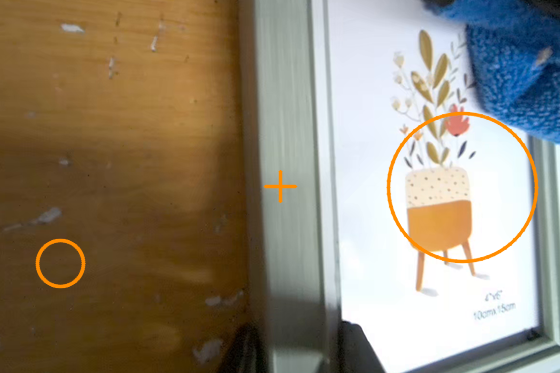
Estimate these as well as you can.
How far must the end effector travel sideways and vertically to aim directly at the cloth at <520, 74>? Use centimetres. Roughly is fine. right by 8 centimeters / up by 6 centimeters
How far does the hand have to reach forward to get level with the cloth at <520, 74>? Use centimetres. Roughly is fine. 5 centimeters
